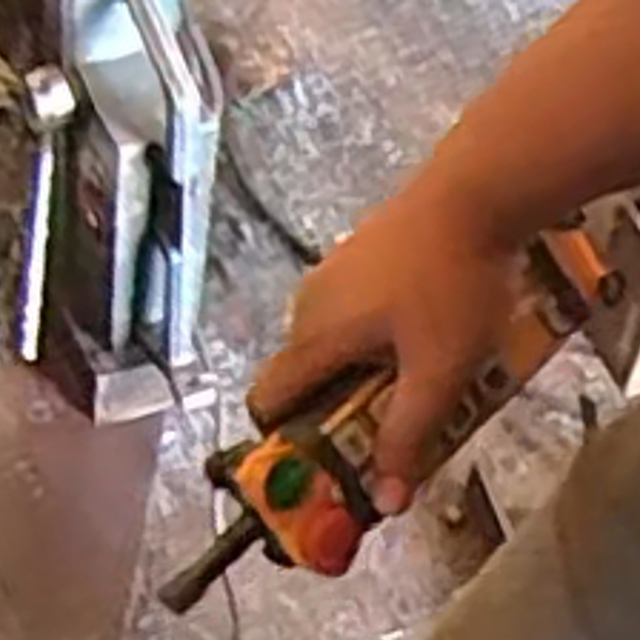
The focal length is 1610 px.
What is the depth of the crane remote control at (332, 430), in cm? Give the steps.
Edge pixels: (159, 594), (622, 281)
True size across the line of sight ≈ 23.3 cm
Apparent size = √((622 - 159)² + (594 - 281)²) = 559 px
Depth = focal length × true size / apparent size = 1610 × 23.3 / 559 = 67.1 cm
